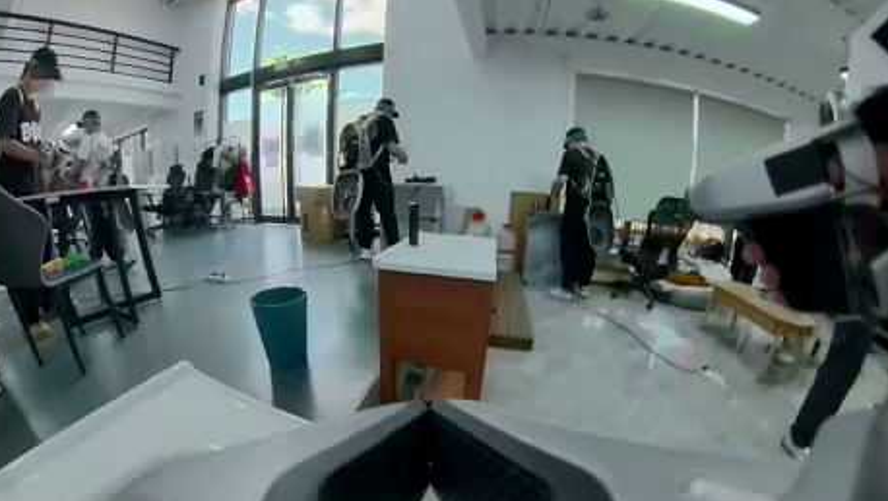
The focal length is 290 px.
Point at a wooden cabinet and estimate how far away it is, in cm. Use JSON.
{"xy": [435, 311], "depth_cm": 93.5}
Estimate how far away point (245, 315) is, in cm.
147.1
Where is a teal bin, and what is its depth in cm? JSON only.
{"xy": [280, 323], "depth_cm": 100.9}
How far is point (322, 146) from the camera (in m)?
4.079
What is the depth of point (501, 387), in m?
1.439
